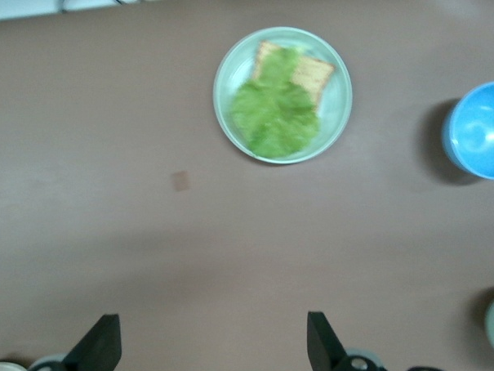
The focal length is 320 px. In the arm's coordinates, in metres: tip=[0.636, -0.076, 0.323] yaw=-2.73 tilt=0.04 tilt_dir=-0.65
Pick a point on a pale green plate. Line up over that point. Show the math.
Pale green plate: at (233, 73)
Spot straight below the gripper: (233, 228)
Offset right in the image: about 0.005 m
Offset up in the image: about 0.236 m
Image right, in the arm's axes = (cos(yaw), sin(yaw)) = (cos(-2.73), sin(-2.73)) = (-0.916, -0.400)
Image up, in the arm's axes = (-sin(yaw), cos(yaw)) = (0.400, -0.916)
Move = offset right * image right + offset up * image up = 0.005 * (-0.916, -0.400) + 0.236 * (0.400, -0.916) = (0.090, -0.218) m
New position = tip + move = (0.636, -0.076) + (0.090, -0.218) = (0.726, -0.294) m
Length of the move = sqrt(0.090^2 + (-0.218)^2) = 0.236 m
Already lined up (within 0.02 m)? 0.236 >= 0.02, so no
